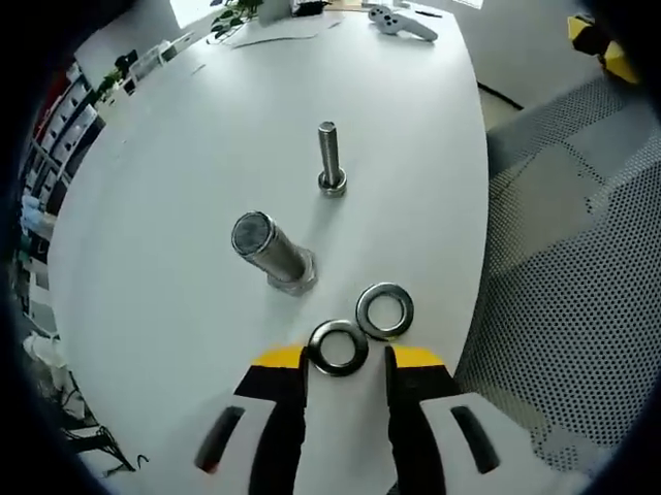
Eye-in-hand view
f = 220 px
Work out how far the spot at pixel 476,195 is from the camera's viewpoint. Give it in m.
Around 0.154 metres.
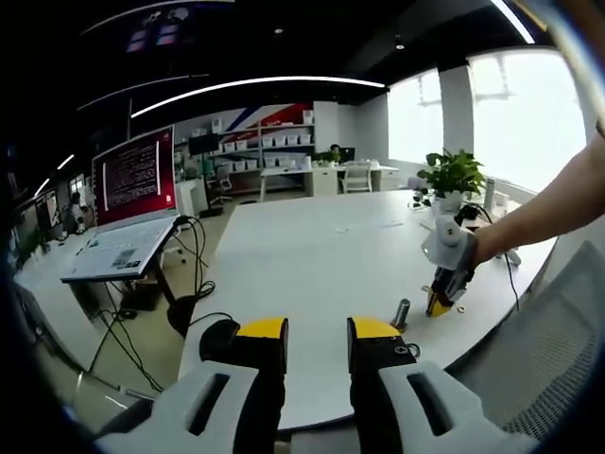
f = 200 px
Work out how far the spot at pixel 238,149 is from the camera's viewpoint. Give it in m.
Around 5.169 metres.
